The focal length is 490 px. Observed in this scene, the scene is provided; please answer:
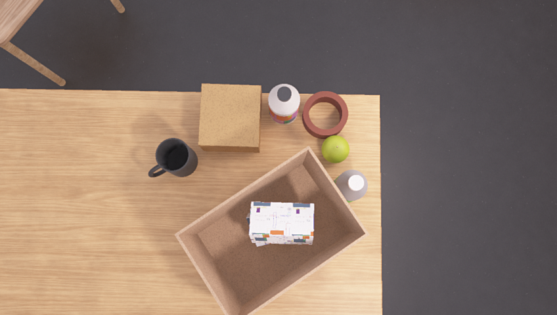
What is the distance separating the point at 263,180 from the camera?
941 millimetres

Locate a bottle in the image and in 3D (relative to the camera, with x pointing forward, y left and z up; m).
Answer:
[352, 185], at (0.965, -0.145, -0.055)

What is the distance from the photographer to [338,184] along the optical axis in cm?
101.3

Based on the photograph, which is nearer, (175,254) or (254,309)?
(254,309)

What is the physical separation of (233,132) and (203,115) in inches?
3.03

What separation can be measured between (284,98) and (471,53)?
127.0cm

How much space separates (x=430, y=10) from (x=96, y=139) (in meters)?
1.458

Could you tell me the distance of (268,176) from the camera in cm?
93.4

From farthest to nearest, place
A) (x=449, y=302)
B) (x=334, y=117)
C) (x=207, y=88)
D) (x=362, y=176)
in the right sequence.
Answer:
(x=449, y=302) > (x=334, y=117) > (x=207, y=88) > (x=362, y=176)

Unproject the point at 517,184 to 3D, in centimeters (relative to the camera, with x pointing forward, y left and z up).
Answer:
(190.0, -92.5, -10.6)

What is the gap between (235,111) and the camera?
107.8cm

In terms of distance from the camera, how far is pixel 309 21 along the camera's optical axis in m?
1.995

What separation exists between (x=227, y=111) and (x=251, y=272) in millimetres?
367

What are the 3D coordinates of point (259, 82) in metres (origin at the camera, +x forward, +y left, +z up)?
(1.958, 0.077, 0.300)

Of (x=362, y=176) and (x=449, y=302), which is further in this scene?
(x=449, y=302)

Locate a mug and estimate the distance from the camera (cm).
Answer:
[174, 159], 114.3 cm

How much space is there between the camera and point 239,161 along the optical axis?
1.147m

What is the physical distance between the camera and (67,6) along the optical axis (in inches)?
78.86

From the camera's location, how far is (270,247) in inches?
43.92

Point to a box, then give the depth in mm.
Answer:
[230,118], 1075 mm
